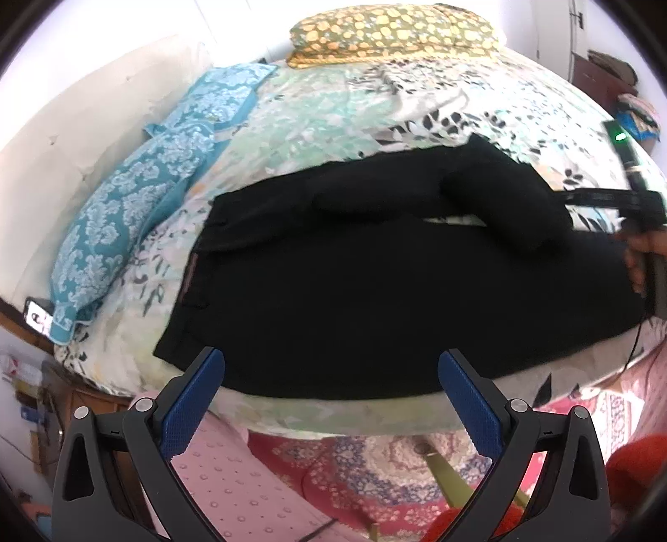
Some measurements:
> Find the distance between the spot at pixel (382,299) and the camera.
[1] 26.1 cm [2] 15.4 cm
[1] 26.1 cm
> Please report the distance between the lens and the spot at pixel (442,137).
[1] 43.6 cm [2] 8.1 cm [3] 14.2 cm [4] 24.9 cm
[1] 43.6 cm
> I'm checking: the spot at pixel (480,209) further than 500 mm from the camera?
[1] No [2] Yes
[1] No
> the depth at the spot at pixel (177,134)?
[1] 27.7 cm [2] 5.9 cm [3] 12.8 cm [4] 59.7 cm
[4] 59.7 cm
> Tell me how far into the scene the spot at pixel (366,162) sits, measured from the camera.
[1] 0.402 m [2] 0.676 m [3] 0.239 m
[1] 0.402 m
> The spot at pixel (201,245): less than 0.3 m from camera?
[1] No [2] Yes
[1] No
